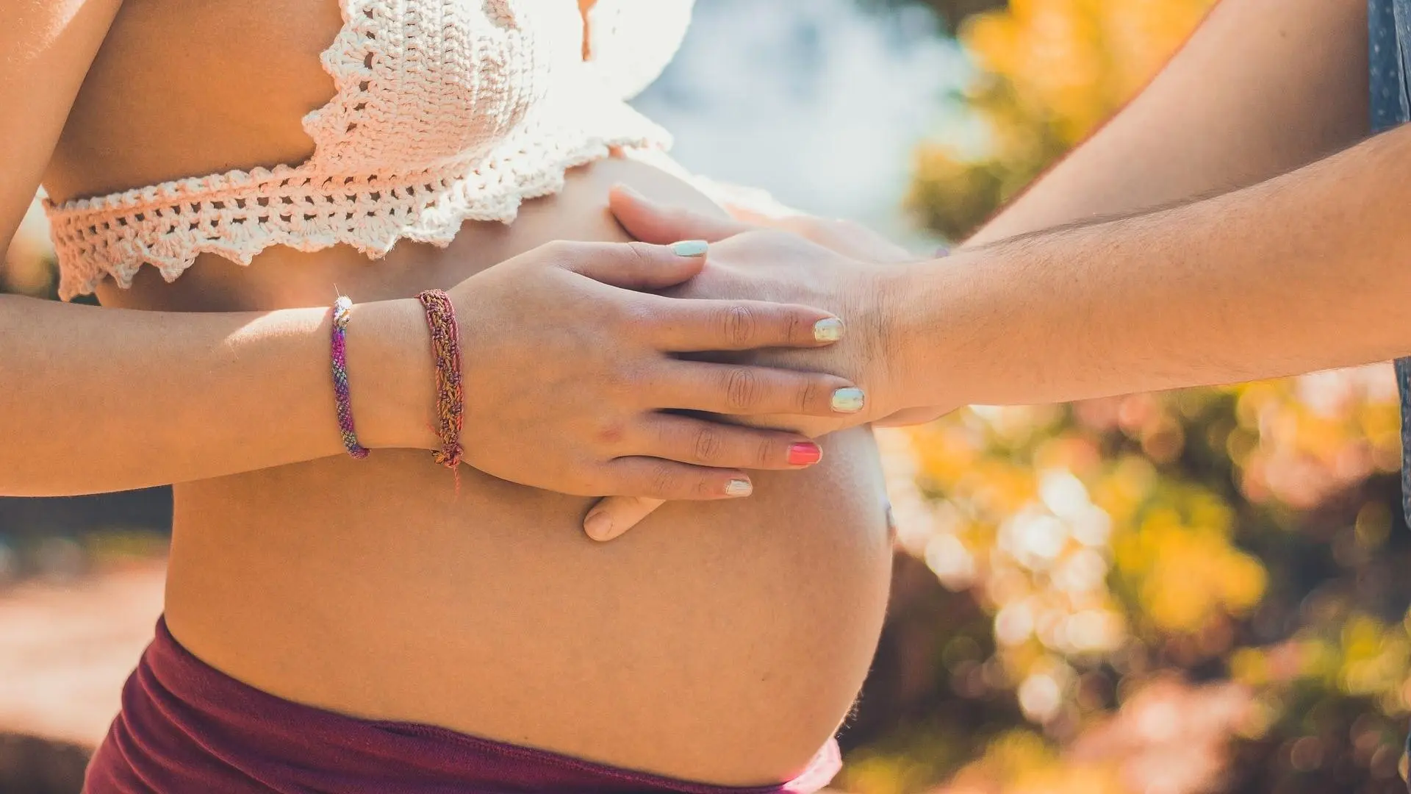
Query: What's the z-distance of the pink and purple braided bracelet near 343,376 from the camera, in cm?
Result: I'd estimate 59.2cm.
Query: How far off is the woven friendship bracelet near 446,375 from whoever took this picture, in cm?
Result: Depth: 59.7cm.
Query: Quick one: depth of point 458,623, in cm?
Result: The depth is 63.2cm.
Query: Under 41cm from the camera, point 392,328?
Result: No
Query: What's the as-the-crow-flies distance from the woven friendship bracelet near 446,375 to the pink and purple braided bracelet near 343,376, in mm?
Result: Close to 38mm.
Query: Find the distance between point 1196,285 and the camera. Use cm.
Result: Close to 57.7cm.
